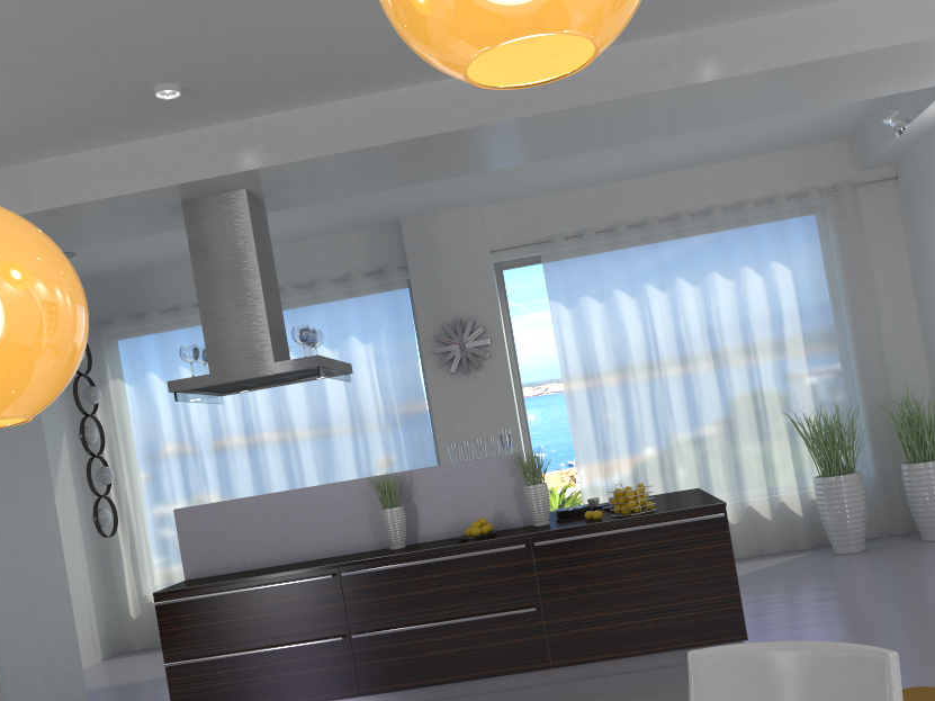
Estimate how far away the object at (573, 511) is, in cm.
623.0
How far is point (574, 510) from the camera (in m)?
6.220
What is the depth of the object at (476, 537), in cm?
583.5
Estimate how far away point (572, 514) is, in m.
6.220
